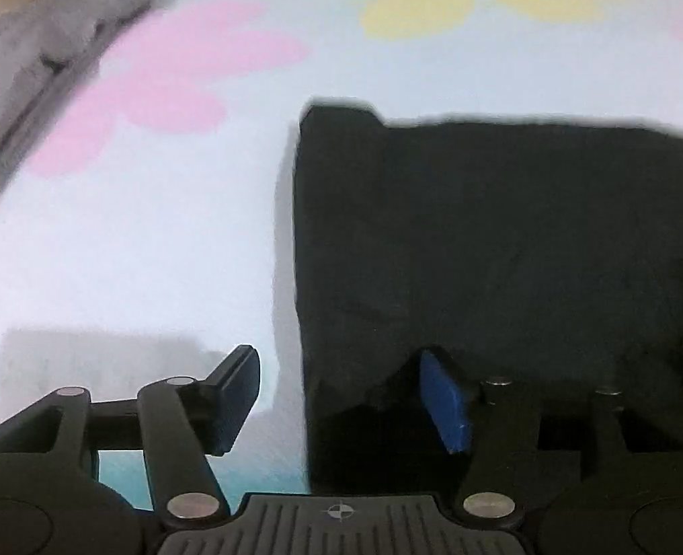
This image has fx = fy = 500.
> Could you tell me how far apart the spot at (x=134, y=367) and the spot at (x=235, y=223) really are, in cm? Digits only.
9.3
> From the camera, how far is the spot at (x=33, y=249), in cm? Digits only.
25.7
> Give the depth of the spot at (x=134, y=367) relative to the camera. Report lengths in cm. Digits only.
21.9
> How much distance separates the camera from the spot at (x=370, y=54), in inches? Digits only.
14.3
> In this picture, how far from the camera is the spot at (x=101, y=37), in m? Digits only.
0.390
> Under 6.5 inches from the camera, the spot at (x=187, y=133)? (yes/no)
no
